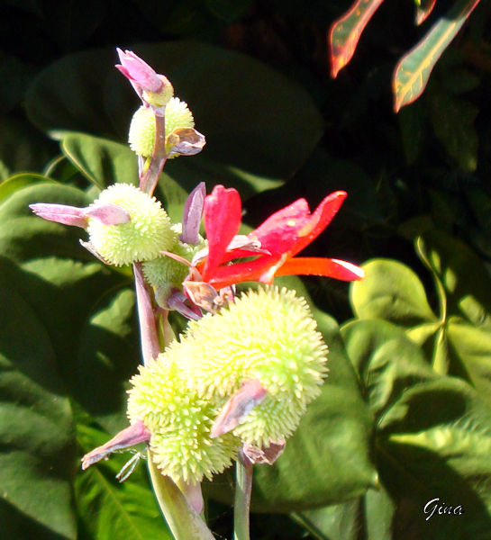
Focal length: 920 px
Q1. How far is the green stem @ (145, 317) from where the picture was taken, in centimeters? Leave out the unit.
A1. 22.4

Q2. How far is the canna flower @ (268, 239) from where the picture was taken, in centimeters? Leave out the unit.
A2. 22.1

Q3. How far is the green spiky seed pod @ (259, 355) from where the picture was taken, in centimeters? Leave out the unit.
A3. 20.2

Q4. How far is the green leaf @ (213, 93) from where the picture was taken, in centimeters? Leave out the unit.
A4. 40.1

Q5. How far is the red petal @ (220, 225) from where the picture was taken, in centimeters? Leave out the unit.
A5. 21.1

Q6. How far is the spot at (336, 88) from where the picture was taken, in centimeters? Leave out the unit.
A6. 47.2

